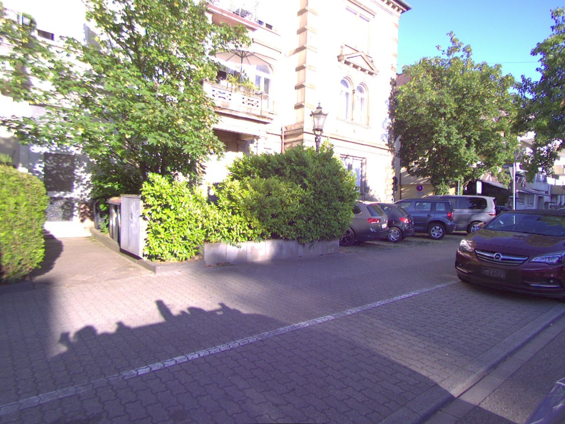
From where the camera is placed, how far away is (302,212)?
834 cm

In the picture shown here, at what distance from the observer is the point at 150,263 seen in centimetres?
655

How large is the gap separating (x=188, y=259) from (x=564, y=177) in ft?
210

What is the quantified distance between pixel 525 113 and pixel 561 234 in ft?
25.6

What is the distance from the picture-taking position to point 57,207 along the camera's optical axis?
10.7 meters

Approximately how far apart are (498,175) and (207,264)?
27.8 m

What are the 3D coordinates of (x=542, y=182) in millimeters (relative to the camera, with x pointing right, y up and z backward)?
(30309, 3242, -40420)

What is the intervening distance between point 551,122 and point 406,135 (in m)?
12.2

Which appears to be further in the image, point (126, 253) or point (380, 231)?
point (380, 231)

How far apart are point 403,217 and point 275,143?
7.53 meters

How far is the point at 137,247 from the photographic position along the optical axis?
22.6 ft

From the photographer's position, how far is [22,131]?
801 centimetres

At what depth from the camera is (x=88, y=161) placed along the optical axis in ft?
35.6

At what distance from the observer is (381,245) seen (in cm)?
1140

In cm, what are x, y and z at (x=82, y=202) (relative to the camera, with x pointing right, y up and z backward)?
(-614, 29, -1080)

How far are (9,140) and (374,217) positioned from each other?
10594 mm

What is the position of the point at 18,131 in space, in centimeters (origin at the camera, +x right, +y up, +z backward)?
(-603, 175, -804)

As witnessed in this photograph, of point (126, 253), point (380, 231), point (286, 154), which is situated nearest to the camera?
point (126, 253)

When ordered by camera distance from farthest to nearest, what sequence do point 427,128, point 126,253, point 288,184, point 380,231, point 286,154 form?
point 427,128 → point 380,231 → point 286,154 → point 288,184 → point 126,253

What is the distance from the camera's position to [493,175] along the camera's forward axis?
3068 cm

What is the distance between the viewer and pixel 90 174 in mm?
10943

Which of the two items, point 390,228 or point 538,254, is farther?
point 390,228

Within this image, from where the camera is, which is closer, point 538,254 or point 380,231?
point 538,254
